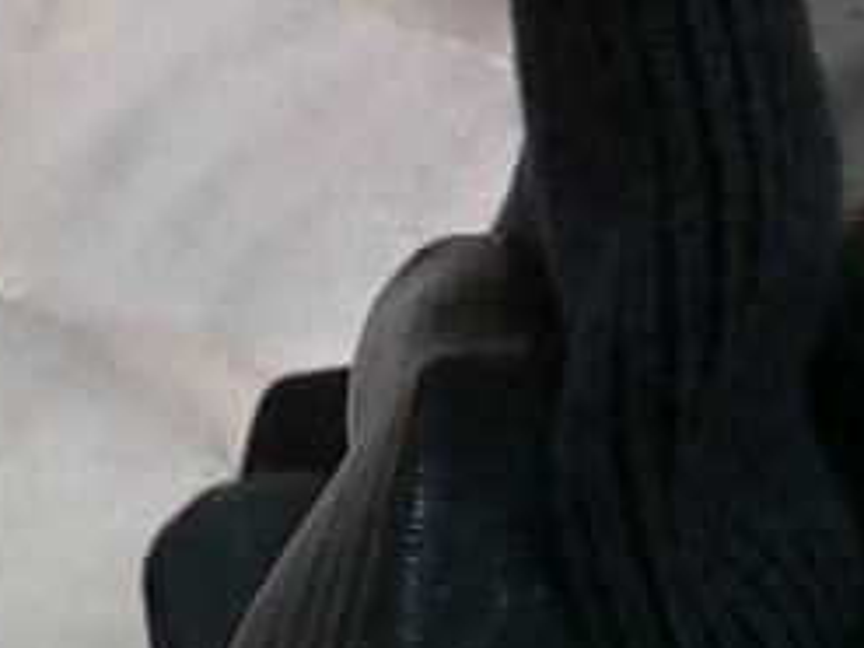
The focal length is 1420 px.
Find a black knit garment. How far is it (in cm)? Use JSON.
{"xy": [676, 194], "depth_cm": 6.0}
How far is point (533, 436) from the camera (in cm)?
6.5
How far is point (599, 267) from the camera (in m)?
0.062
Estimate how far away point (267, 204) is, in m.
0.875
